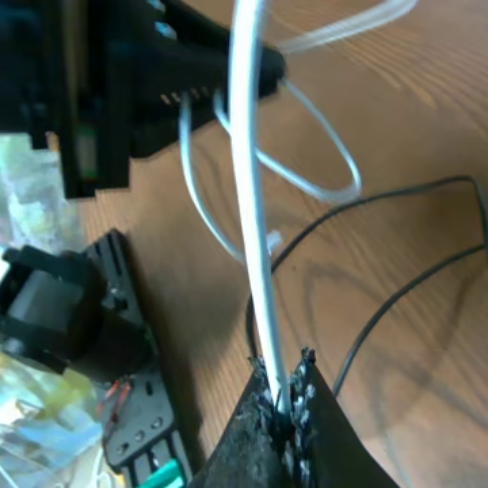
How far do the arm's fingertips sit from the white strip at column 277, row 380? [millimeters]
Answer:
14 millimeters.
